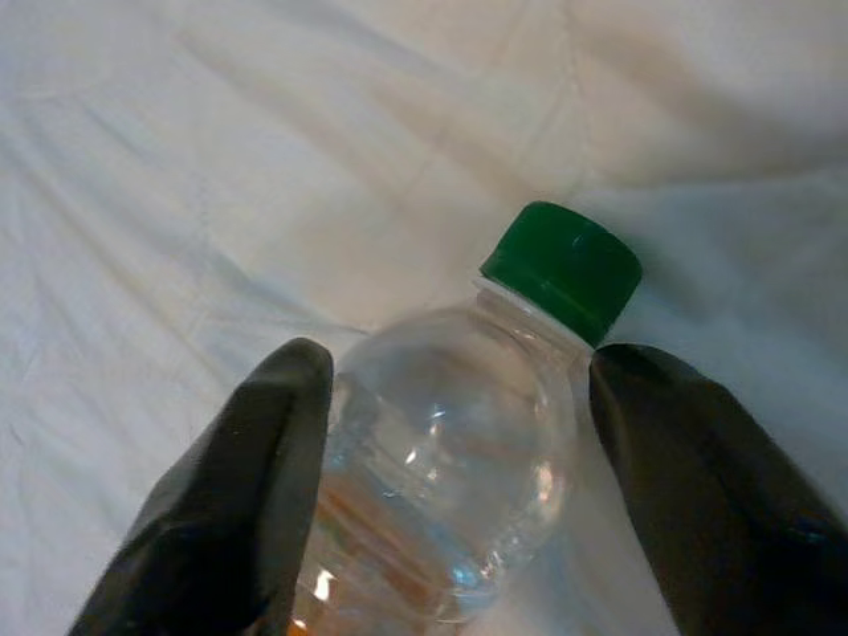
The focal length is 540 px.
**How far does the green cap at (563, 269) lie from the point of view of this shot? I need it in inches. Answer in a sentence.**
In camera coordinates, the green cap at (563, 269) has a depth of 3.7 in.

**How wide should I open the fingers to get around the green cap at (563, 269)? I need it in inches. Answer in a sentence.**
The width of the green cap at (563, 269) is 0.7 in.

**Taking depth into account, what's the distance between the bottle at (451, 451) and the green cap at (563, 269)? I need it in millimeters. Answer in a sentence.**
Going straight from the bottle at (451, 451) to the green cap at (563, 269) covers 40 mm.

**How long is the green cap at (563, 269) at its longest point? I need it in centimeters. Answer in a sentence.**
Based on the photo, the length of the green cap at (563, 269) is estimated at 2.6 cm.

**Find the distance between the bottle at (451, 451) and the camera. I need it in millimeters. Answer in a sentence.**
Measured from the camera, the bottle at (451, 451) is 103 mm away.

